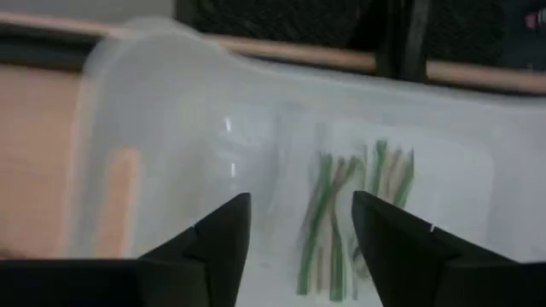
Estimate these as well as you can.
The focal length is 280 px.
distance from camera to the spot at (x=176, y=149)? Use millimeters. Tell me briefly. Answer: Relative to the camera, the spot at (x=176, y=149) sits at a depth of 159 mm.
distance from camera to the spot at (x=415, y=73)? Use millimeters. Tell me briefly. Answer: Relative to the camera, the spot at (x=415, y=73) sits at a depth of 130 mm.
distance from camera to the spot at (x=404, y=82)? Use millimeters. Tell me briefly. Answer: Relative to the camera, the spot at (x=404, y=82) sits at a depth of 132 mm.
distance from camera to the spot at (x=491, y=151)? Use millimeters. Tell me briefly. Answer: Relative to the camera, the spot at (x=491, y=151) sits at a depth of 152 mm.
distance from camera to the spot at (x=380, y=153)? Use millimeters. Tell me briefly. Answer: Relative to the camera, the spot at (x=380, y=153) sits at a depth of 157 mm.
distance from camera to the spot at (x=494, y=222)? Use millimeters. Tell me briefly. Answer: Relative to the camera, the spot at (x=494, y=222) sits at a depth of 154 mm.
